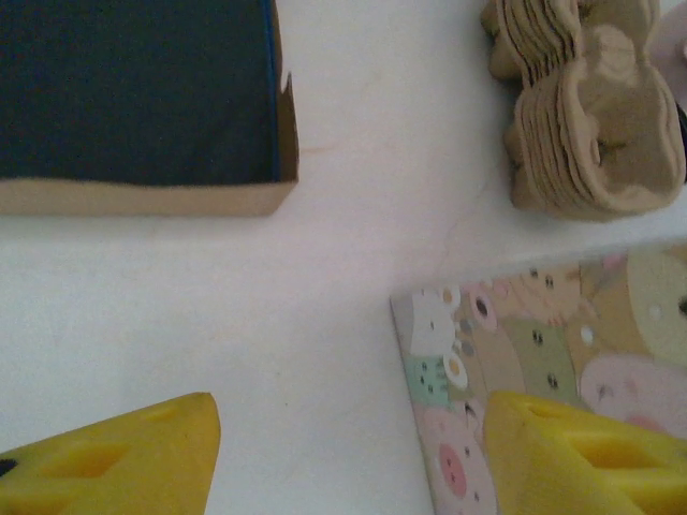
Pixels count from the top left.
For the box at pixel 70,197 to line up with the gripper, a person would need to move it in this view to the right.
The vertical direction in the image that takes the gripper away from the box at pixel 70,197 is down.
